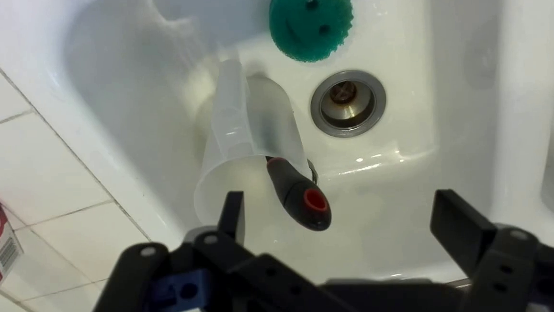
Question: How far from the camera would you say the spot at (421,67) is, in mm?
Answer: 476 millimetres

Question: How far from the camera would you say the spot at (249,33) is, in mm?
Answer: 453 millimetres

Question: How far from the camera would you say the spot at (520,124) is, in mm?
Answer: 339 millimetres

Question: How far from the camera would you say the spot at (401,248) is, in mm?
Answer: 468 millimetres

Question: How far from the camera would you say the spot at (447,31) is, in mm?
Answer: 383 millimetres

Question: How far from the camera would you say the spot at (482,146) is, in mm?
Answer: 386 millimetres

